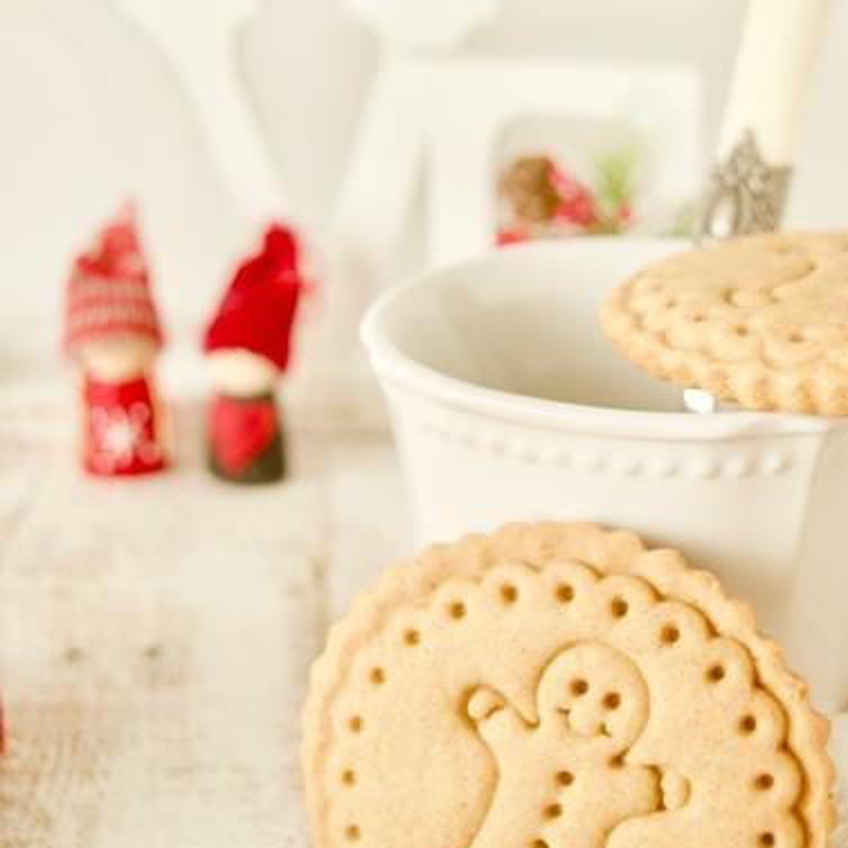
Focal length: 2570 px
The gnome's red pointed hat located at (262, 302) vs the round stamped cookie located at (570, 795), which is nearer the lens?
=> the round stamped cookie
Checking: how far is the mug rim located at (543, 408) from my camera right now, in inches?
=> 14.2in
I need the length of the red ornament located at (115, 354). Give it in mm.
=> 54mm
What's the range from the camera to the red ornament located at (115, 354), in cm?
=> 55.2cm
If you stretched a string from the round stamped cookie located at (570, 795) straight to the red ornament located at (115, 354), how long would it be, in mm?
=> 228mm
